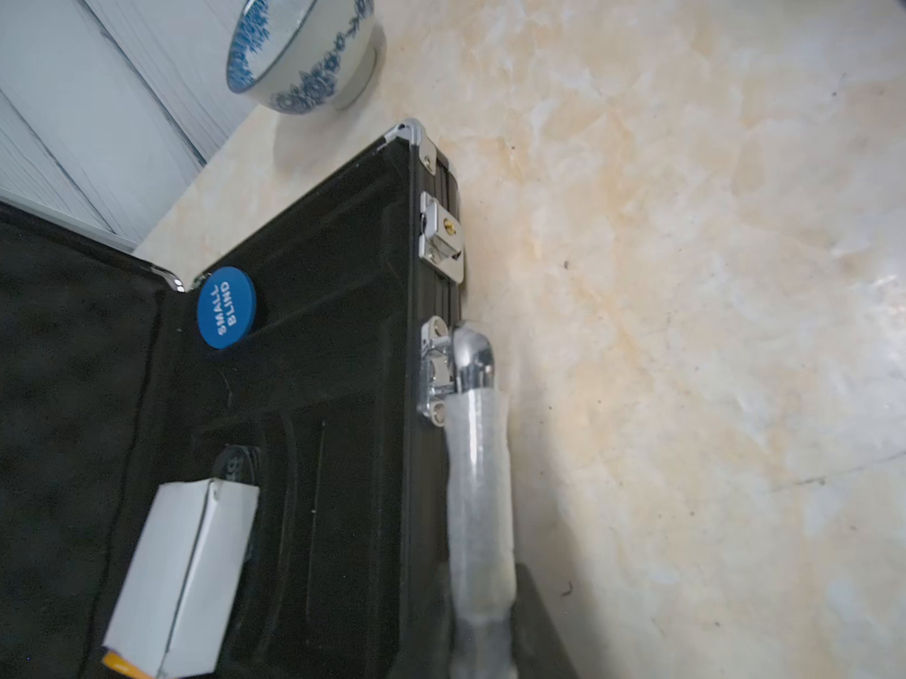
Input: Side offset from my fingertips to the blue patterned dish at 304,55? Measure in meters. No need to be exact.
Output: Roughly 0.10 meters to the left for the blue patterned dish at 304,55.
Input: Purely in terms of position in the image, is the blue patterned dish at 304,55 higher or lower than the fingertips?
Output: The blue patterned dish at 304,55 is higher in the image.
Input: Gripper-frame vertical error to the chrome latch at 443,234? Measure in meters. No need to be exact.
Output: The up/down move of the end effector in its own frame that lines it up with the chrome latch at 443,234 is 0.06 meters up.
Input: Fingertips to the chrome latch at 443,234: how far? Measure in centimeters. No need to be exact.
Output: 10 centimeters away.
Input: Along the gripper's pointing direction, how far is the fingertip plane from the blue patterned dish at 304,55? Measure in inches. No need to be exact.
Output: About 8 inches.
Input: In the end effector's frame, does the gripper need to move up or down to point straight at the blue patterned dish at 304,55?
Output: In the gripper frame, pointing straight at the blue patterned dish at 304,55 requires the gripper to move up.
